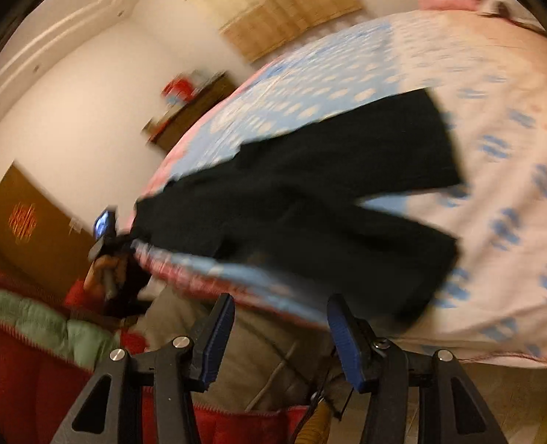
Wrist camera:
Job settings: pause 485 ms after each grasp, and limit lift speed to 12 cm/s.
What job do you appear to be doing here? Handling or folding clothing on a bed
Tell me the distance from the viewpoint to the point at (400, 125). No need to be exact. Depth: 18 centimeters.
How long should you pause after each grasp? 485 ms
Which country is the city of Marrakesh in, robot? Marrakesh is in Morocco.
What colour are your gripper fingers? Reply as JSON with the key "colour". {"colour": "black"}
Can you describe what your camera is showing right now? A pair of black pants is spread out on a bed covered with a light, patterned sheet with blue and pinkish areas. Two black gripper fingers reach in from the bottom of the view, and the room looks tilted. On the left, someone in red seems to be holding a device, with a white wall and brown furniture behind.
